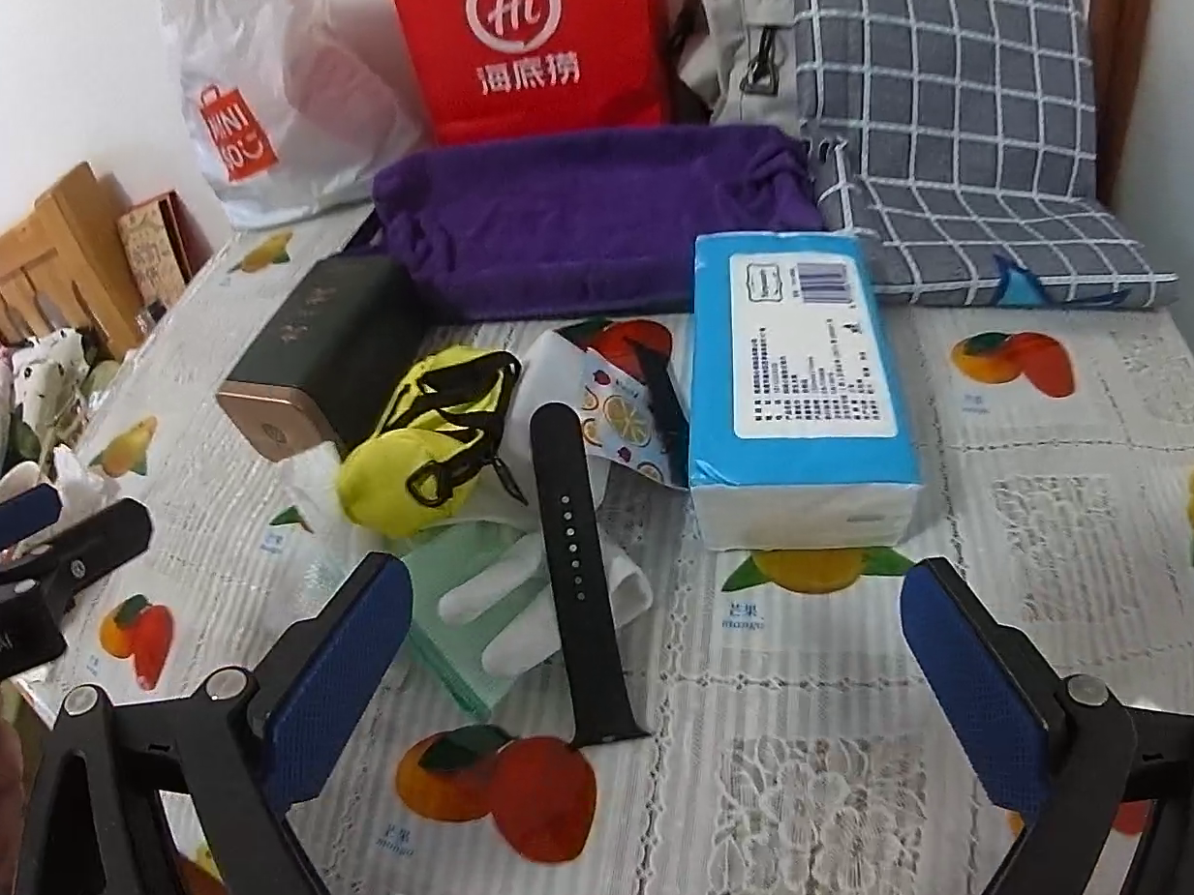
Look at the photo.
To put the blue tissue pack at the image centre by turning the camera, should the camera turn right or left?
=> right
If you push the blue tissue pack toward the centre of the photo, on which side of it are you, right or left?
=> right
